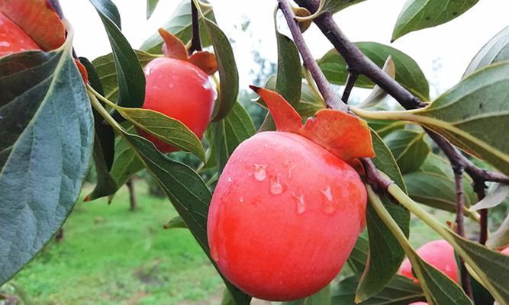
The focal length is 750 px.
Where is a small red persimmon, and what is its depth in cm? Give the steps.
Location: (284, 216)
Endpoints: (258, 297), (308, 140)
Size in the image = sqrt((308 - 258)**2 + (297 - 140)**2) = 165 px
Real size ~ 6.0 cm
Depth = focal length * real size / size in the image = 750 * 6.0 / 165 = 27.3 cm
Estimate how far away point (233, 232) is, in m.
0.270
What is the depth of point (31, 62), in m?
0.276
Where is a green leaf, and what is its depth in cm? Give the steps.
Location: (380, 233)
Endpoints: (375, 294), (383, 142)
Size in the image = sqrt((383 - 375)**2 + (294 - 142)**2) = 152 px
Real size ~ 6.6 cm
Depth = focal length * real size / size in the image = 750 * 6.6 / 152 = 32.6 cm
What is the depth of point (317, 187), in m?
0.269
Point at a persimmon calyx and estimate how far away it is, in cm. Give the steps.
Location: (323, 128)
Endpoints: (249, 87), (373, 149)
Size in the image = sqrt((373 - 249)**2 + (149 - 87)**2) = 139 px
Real size ~ 5.3 cm
Depth = focal length * real size / size in the image = 750 * 5.3 / 139 = 28.6 cm
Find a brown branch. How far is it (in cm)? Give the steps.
Location: (349, 86)
Endpoints: (343, 102), (354, 72)
Size in the image = sqrt((354 - 343)**2 + (102 - 72)**2) = 32 px
Real size ~ 1.6 cm
Depth = focal length * real size / size in the image = 750 * 1.6 / 32 = 37.5 cm
